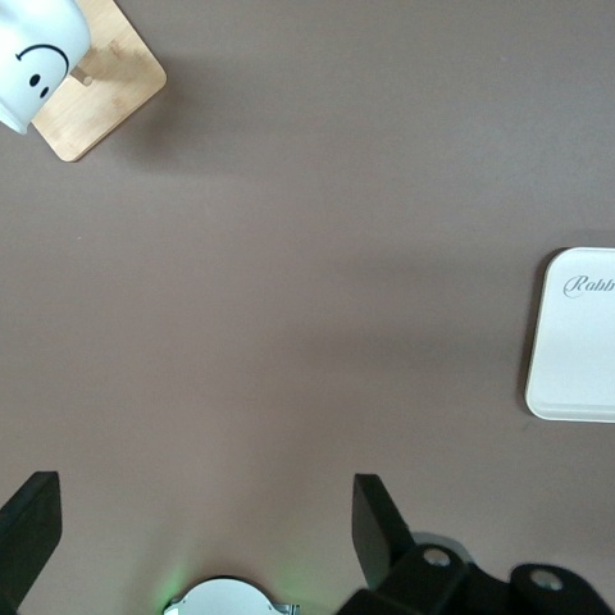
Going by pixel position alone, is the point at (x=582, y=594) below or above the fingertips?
The point at (x=582, y=594) appears below the fingertips in the image.
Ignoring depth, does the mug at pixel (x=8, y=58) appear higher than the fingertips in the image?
Yes.
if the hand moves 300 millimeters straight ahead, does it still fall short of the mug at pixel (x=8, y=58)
No
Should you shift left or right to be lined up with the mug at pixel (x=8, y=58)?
Hmm, left.
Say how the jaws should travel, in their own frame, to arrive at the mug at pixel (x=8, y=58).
Move 134 millimeters to the left, 208 millimeters up and 162 millimeters forward.
